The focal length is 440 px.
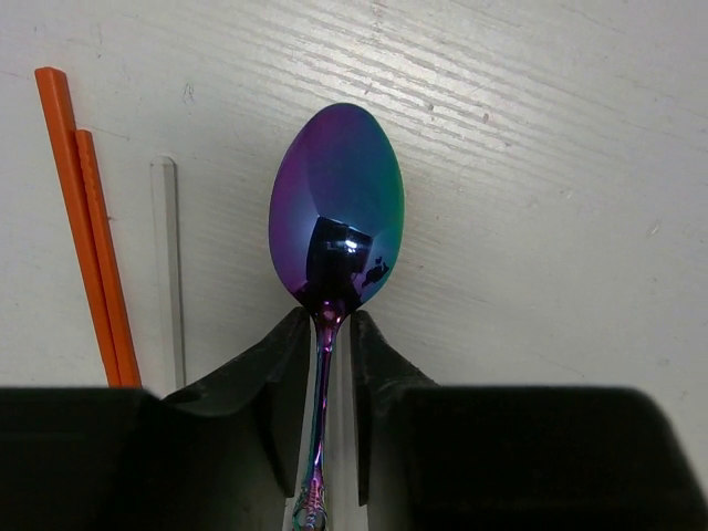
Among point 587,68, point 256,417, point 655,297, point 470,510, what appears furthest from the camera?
point 655,297

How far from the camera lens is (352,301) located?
0.441ft

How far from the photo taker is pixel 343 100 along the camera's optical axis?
142mm

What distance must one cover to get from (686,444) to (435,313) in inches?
4.76

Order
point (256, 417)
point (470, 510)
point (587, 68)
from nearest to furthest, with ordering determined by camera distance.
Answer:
point (470, 510) < point (256, 417) < point (587, 68)

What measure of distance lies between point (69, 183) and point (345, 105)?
0.096 metres

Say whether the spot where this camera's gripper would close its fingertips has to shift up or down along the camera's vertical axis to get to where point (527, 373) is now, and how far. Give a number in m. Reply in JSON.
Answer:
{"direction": "down", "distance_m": 0.024}

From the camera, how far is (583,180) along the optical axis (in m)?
0.148

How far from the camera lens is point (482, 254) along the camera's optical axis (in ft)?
0.510

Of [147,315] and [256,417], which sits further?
[147,315]

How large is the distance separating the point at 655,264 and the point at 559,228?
3.9cm

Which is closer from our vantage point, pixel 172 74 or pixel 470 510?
pixel 470 510

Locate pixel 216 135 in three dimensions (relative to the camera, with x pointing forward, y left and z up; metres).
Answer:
(0.145, 0.043, 0.045)

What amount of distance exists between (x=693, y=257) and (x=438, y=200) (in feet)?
0.314

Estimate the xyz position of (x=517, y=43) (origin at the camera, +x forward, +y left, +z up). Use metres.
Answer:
(0.137, -0.055, 0.072)

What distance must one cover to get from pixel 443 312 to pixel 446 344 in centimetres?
1.3

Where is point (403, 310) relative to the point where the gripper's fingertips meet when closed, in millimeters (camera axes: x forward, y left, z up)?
(12, -27, 2)

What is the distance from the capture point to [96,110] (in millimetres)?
142

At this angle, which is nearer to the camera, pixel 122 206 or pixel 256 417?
pixel 256 417

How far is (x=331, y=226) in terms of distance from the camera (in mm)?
125

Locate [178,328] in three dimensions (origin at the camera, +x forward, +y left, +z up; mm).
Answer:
(163, 63, -22)

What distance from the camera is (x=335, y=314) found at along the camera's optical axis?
135mm

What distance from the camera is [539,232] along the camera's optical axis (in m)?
0.153

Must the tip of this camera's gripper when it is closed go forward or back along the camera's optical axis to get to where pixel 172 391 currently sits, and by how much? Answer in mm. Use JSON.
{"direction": "forward", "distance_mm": 19}

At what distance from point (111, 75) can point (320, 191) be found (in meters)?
0.081

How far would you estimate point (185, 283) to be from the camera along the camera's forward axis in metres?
0.159

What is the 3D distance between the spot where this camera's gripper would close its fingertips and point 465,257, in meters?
0.053
